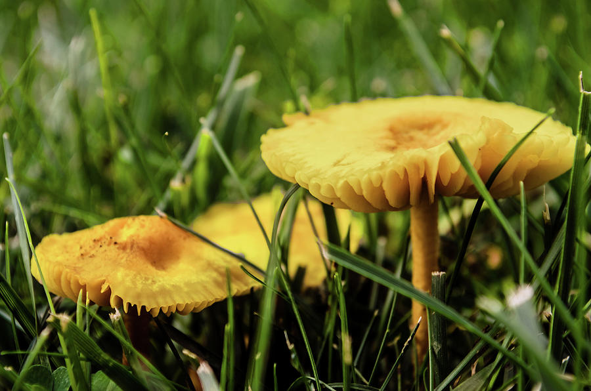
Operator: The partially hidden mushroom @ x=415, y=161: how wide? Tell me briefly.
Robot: roughly 0.044 meters
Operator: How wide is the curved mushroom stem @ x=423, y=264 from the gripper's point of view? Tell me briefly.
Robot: About 0.004 meters.
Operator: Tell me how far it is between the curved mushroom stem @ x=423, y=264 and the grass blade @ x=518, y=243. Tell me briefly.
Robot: Somewhere around 0.028 meters.
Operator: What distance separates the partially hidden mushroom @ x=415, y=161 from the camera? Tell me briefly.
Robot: 0.110 meters, roughly.
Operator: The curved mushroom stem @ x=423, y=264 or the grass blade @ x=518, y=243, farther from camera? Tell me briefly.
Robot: The curved mushroom stem, by depth.
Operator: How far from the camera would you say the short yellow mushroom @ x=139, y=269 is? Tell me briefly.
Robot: About 0.120 meters.
